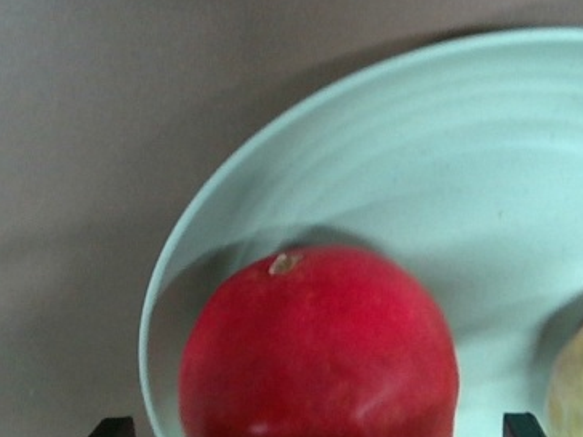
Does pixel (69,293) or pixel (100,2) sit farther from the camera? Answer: pixel (69,293)
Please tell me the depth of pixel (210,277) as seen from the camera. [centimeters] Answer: 19.4
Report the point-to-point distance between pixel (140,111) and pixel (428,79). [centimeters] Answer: 8.3
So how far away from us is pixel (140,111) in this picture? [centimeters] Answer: 18.3
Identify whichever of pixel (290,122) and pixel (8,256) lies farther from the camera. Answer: pixel (8,256)
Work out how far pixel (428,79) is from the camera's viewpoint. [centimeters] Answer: 16.0
